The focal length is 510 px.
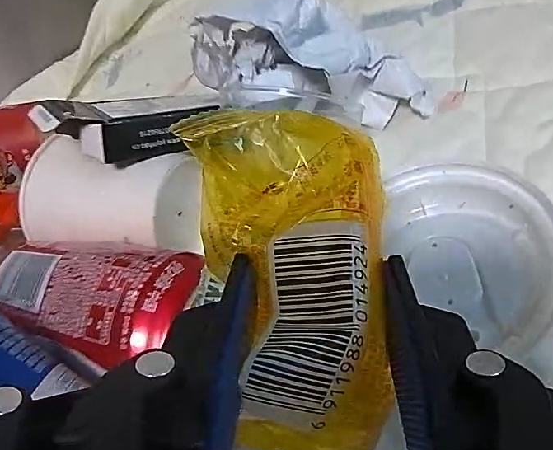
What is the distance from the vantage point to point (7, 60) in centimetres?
42.0

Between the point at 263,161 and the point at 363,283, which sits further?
the point at 263,161

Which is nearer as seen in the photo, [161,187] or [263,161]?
[263,161]

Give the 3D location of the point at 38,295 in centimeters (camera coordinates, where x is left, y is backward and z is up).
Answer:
(8.9, -17.5, -2.9)

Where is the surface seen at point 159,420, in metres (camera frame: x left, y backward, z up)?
(0.018, -0.074, -0.031)

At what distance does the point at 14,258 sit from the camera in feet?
0.640

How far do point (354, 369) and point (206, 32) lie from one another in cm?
18.9

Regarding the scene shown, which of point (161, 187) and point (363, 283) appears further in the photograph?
point (161, 187)

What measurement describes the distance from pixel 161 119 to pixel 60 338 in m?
0.103

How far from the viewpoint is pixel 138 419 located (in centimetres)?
6.9

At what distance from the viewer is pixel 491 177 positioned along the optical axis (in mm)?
190

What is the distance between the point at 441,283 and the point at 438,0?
20.8 centimetres

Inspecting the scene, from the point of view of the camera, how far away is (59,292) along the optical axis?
172 mm

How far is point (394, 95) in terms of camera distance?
244 millimetres

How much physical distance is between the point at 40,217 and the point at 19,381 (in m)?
0.110

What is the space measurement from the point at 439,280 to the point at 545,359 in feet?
0.172

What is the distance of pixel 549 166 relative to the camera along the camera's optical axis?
7.73 inches

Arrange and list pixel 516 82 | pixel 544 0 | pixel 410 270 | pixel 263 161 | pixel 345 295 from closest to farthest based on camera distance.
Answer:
pixel 345 295, pixel 263 161, pixel 410 270, pixel 516 82, pixel 544 0

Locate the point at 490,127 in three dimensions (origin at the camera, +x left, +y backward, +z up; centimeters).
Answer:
(-10.2, -22.3, 4.5)

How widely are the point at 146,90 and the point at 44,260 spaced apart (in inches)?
8.56

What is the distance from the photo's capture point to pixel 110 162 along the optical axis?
0.205 metres

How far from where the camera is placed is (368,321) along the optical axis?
11.3 cm

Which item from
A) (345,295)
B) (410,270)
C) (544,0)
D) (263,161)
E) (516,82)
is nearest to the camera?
(345,295)
